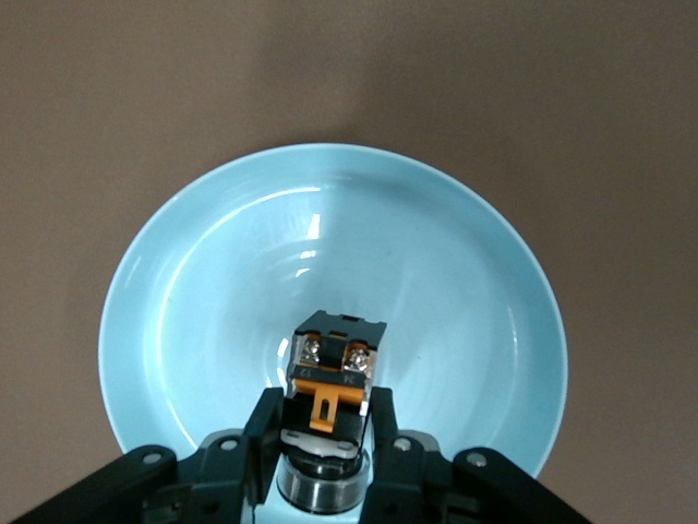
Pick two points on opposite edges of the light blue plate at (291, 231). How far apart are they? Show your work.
Actual size ~ 17.2 cm
Edge pixels: (108, 293), (559, 315)
Size in the image = sqrt((559 - 108)**2 + (315 - 293)**2) = 452 px
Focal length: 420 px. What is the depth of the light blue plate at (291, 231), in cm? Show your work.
Distance from the camera = focal length * actual size / size in the image = 420 * 17.2 / 452 = 16.0 cm
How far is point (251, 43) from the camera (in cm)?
16.2
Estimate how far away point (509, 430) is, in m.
0.177
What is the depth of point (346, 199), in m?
0.164
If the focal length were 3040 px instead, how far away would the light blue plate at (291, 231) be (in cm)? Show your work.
Distance from the camera = focal length * actual size / size in the image = 3040 * 17.2 / 452 = 115.7 cm
